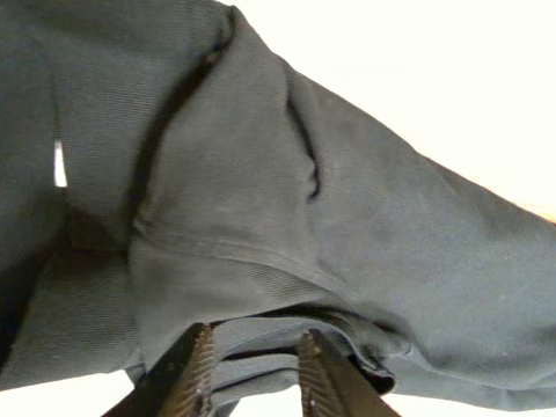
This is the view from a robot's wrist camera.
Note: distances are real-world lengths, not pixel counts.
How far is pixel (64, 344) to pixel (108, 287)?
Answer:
Approximately 28 mm
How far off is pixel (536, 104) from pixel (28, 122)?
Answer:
Approximately 264 mm
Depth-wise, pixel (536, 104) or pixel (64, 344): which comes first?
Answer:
Pixel (64, 344)
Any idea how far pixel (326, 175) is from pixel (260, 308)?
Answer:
Approximately 72 mm
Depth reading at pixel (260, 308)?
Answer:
Approximately 183 mm
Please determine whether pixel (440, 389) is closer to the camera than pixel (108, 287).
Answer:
No
